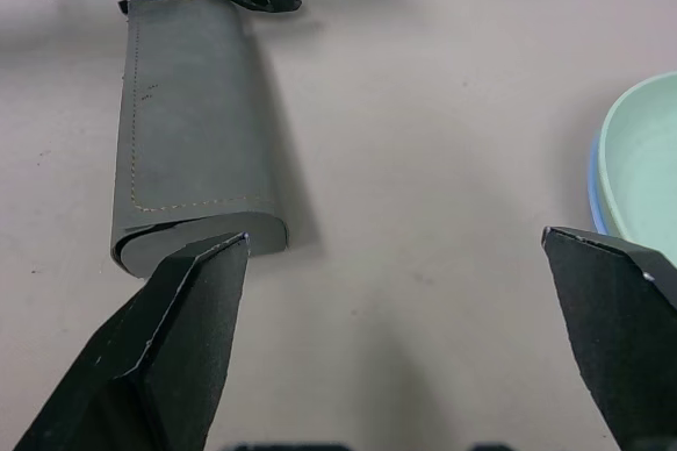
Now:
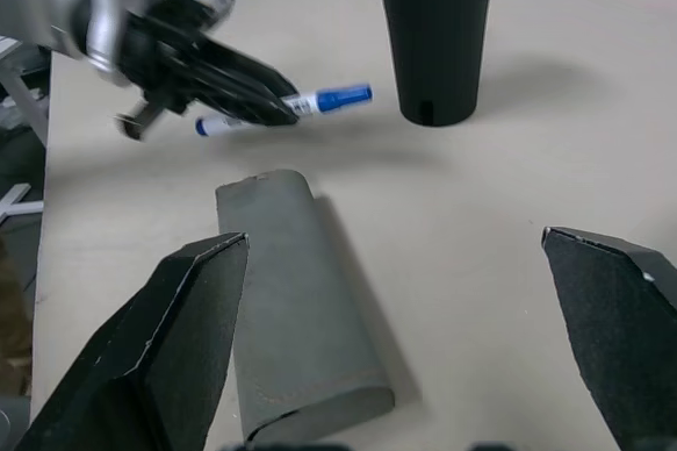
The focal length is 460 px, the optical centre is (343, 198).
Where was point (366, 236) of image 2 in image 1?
[291, 83]
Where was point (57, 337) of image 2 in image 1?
out of view
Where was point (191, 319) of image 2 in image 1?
on the gripper
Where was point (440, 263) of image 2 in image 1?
[368, 115]
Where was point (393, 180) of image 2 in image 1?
[327, 32]
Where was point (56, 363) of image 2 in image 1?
out of view
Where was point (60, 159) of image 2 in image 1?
out of view
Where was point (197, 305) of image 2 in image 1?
on the gripper
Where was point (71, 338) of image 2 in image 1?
out of view
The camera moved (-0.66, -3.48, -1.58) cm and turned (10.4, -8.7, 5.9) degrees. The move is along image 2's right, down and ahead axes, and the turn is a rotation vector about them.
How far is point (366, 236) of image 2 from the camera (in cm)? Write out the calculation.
Match in image 1: (291, 83)
Lens distortion: small
With the camera's turn undone = (291, 83) rotated by (-10.4, 8.7, -5.9) degrees = (355, 171)
Parallax in y = 171 − 236 = -65 px
Pixels from centre = 171 − 198 = -27 px
Depth = (focal length × move down − pixels from centre × move ahead) ÷ parallax = (460 × (-3.48) − (-27) × (-1.58)) ÷ (-65) = (-1600.8 − 42.66) ÷ (-65) = -1643.46 ÷ (-65) = 25.3 cm
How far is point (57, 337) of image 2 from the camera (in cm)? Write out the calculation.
Match in image 1: out of view, so can't triangulate
Depth by eye ≈ 23.6 cm
